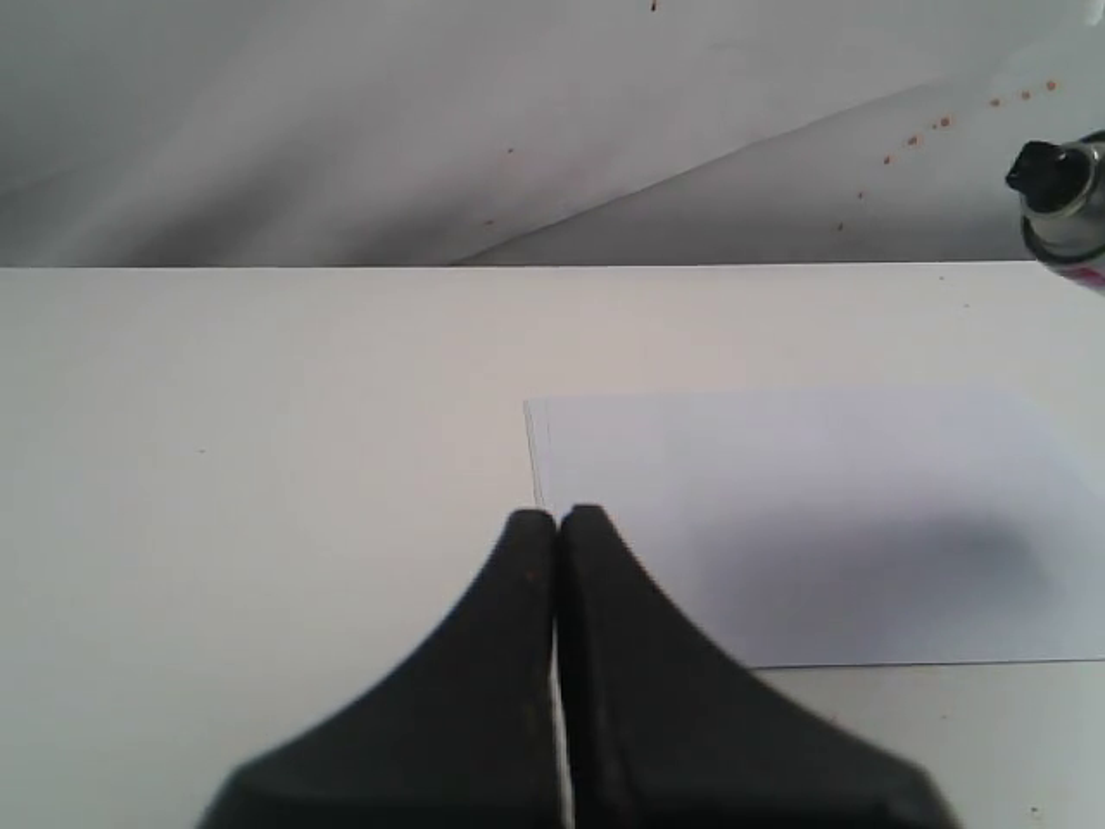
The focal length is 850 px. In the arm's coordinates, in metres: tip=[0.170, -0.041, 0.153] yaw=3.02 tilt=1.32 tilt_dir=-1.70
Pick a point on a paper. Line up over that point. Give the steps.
Paper: at (860, 525)
Where the gripper would land: below the picture
Error right in the picture ≈ 0.173 m
Error up in the picture ≈ 0.250 m
Picture right, in the arm's axes = (cos(yaw), sin(yaw)) = (cos(3.02), sin(3.02)) = (-0.993, 0.121)
Picture up, in the arm's axes = (-sin(yaw), cos(yaw)) = (-0.121, -0.993)
Move = error right × picture right + error up × picture up = 0.173 × (-0.993, 0.121) + 0.250 × (-0.121, -0.993) = (-0.202, -0.227) m
Goal = tip + move = (0.170, -0.041) + (-0.202, -0.227) = (-0.032, -0.268) m
Length of the move = √((-0.202)² + (-0.227)²) = 0.304 m
Already lined up (within 0.02 m)? 0.304 ≥ 0.02, so no
